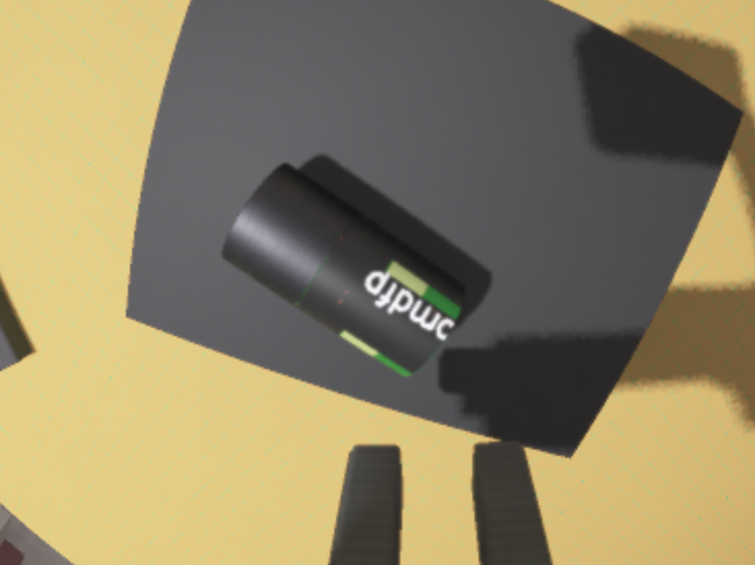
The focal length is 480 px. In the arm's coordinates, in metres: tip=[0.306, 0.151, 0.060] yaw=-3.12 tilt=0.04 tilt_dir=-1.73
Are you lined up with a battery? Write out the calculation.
Battery: pixel (343, 271)
Going straight down, the gripper lands at: (433, 368)
Error right in the image ≈ -0.017 m
Error up in the image ≈ 0.037 m
Image right, in the arm's axes = (cos(yaw), sin(yaw)) = (cos(-3.12), sin(-3.12)) = (-1.000, -0.022)
Image up, in the arm's axes = (-sin(yaw), cos(yaw)) = (0.022, -1.000)
Move = error right · image right + error up · image up = -0.017 · (-1.000, -0.022) + 0.037 · (0.022, -1.000) = (0.018, -0.037) m
New position = tip + move = (0.306, 0.151) + (0.018, -0.037) = (0.324, 0.114) m
Distance to move = √(0.018² + (-0.037)²) = 0.041 m
Lined up (within 0.02 m)? 0.041 ≥ 0.02, so no
